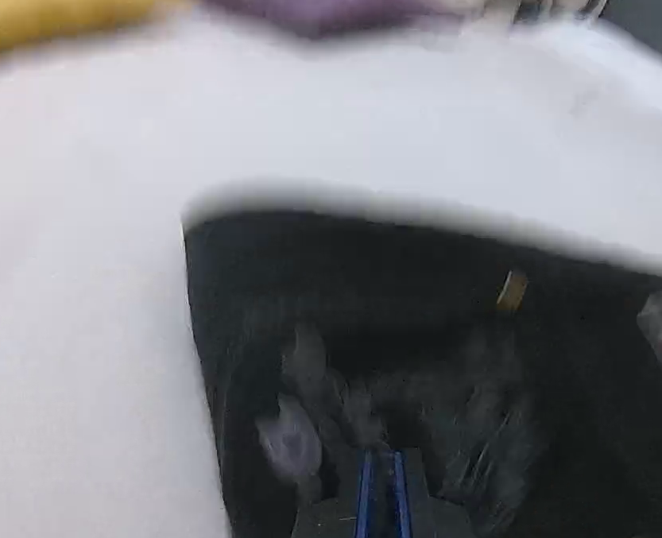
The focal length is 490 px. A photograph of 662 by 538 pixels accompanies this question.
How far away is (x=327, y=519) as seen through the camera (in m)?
0.091

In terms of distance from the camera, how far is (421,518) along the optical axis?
8.9 cm

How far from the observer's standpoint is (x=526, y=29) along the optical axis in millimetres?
1300

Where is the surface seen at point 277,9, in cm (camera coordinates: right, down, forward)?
(-9.2, -40.8, 69.1)

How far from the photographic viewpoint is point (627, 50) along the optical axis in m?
1.262

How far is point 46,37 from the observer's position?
548 millimetres

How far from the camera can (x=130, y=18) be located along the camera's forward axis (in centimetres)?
63.2

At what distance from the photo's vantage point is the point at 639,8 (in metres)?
1.390

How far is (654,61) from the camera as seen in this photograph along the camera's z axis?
1.244 m

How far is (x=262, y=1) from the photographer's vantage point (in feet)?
2.318
